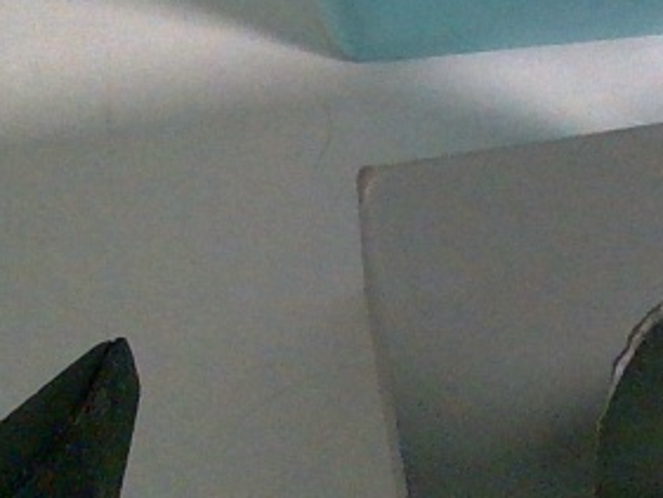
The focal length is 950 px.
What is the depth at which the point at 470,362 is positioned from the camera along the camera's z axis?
10.3 centimetres

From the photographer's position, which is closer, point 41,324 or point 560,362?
point 560,362

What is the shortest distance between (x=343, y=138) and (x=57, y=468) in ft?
0.390

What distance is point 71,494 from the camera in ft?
0.296

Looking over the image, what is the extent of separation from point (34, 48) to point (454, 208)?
0.127 m

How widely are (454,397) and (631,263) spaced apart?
0.025m

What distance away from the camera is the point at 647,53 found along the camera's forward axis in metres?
0.194

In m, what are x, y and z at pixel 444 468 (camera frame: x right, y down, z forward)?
(0.012, 0.023, 0.101)

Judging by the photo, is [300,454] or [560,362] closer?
[560,362]

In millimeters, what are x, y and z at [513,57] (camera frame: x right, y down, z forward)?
(39, -41, 196)

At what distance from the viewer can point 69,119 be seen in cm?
19.8

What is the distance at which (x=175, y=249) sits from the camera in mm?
191

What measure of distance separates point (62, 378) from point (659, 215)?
6.6 centimetres

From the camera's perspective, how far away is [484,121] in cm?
19.4

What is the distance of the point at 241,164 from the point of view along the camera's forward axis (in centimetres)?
19.4

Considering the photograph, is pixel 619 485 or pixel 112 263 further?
pixel 112 263

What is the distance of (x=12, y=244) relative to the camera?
19.2 cm

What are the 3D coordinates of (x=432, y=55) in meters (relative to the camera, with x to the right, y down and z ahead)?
(0.022, -0.041, 0.196)

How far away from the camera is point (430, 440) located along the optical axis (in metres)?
0.101
